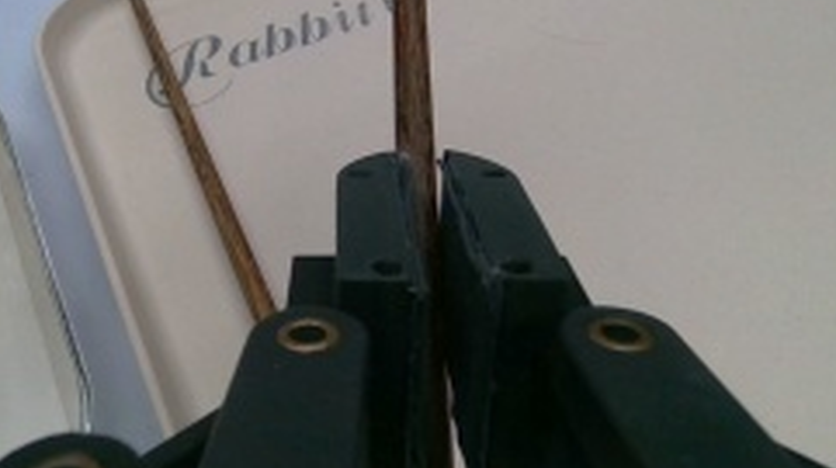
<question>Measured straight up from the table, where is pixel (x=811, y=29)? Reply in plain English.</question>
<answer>Pixel (x=811, y=29) is 0.0 centimeters above the table.</answer>
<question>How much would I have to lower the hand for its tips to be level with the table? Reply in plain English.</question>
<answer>The fingertips are 8.3 centimeters off the table.</answer>
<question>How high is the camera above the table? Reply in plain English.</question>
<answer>The lens's height over the table is 17.5 centimeters.</answer>
